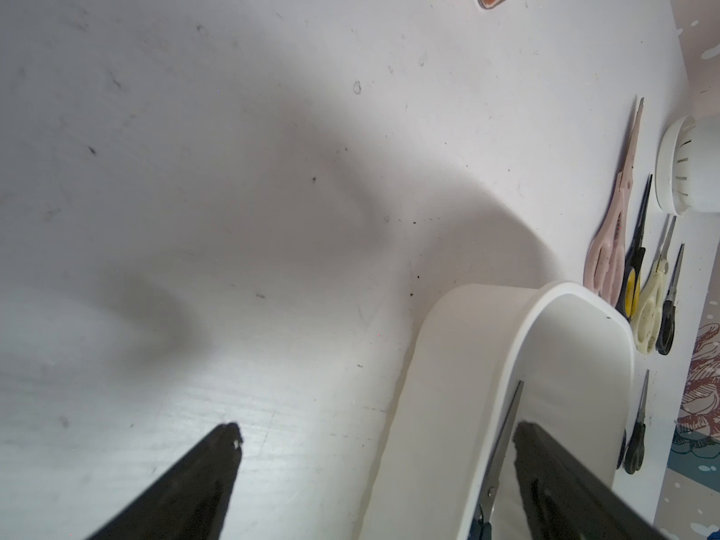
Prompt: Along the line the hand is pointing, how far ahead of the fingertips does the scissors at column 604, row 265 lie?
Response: The scissors at column 604, row 265: 8.3 in.

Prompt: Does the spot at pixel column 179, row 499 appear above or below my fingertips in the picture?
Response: The spot at pixel column 179, row 499 appears below the fingertips in the picture.

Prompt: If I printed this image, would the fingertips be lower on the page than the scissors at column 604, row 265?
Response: Yes.

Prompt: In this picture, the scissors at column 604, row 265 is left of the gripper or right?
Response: Right for the scissors at column 604, row 265.

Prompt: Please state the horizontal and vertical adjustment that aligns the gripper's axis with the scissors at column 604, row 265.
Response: Go 9.0 in right and 2.0 in down.

